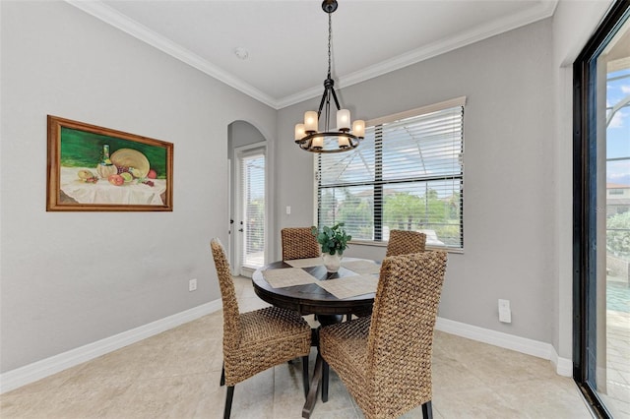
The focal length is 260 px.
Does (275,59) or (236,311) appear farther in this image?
(275,59)

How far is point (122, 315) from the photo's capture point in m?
2.22

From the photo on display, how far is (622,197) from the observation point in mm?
1308

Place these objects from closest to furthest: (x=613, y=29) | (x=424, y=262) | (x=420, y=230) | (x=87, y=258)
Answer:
(x=424, y=262) < (x=613, y=29) < (x=87, y=258) < (x=420, y=230)

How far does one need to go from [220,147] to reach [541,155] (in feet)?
10.3

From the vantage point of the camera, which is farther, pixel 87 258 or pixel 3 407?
pixel 87 258

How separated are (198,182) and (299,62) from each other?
1.75 m

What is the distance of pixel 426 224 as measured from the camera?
2645 mm

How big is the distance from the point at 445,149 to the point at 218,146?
2.51 meters

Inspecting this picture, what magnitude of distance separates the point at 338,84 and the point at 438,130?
137 cm

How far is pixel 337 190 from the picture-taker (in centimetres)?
336

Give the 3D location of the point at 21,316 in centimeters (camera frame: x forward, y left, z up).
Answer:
(173, 198, -72)

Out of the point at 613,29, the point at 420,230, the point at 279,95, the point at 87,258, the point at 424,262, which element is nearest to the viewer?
the point at 424,262

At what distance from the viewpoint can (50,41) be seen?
6.01ft

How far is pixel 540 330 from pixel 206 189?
3.41 metres

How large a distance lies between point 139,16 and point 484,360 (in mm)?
4006

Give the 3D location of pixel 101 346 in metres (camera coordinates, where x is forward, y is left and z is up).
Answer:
(2.08, 1.73, -1.12)

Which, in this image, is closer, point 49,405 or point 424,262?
point 424,262

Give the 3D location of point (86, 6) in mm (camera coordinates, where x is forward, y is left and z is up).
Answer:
(1986, 1777, 1579)

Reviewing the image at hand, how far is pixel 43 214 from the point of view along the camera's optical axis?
1821 millimetres

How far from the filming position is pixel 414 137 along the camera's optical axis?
107 inches

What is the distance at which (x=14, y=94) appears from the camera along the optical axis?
1.69 metres

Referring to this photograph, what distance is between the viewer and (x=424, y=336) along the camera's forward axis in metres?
1.21
